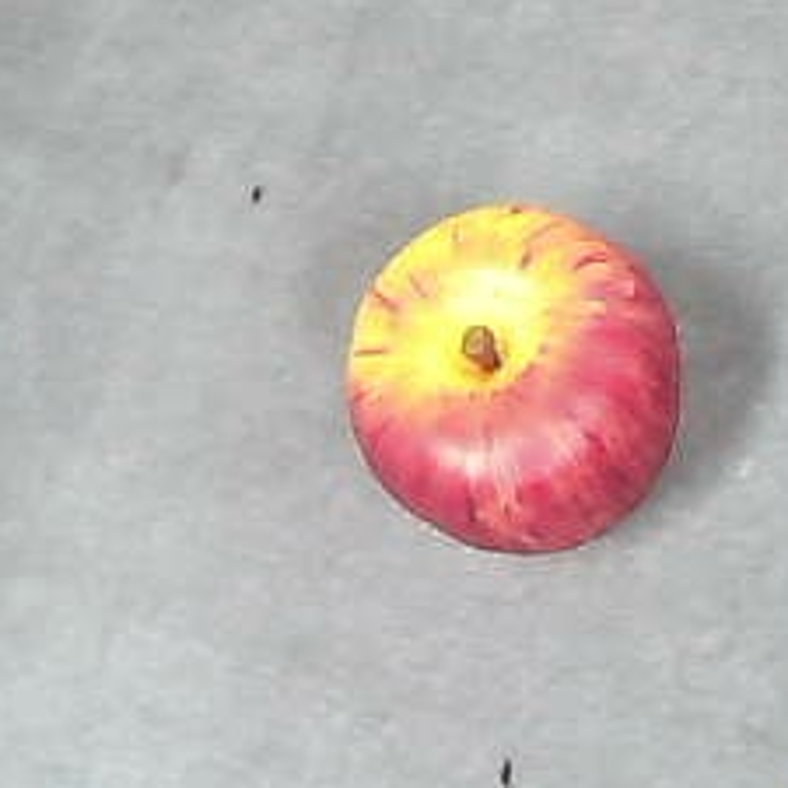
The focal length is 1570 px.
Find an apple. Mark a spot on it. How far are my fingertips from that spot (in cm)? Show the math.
Where the fingertips would meet: at (296, 765), depth ≈ 13.4 cm
Apple: at (516, 376), depth ≈ 32.0 cm
Ahead = object depth − fingertip depth = 32.0 − 13.4 = 18.6 cm
Right of the fingertips ≈ 4.5 cm
Down from the fingertips ≈ -4.3 cm
Straight-line distance = √(ahead² + right² + down²) = √(18.6² + 4.5² + (-4.3)²) = 19.6 cm
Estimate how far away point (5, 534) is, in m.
0.40
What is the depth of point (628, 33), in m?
0.41
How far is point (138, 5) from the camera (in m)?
0.45
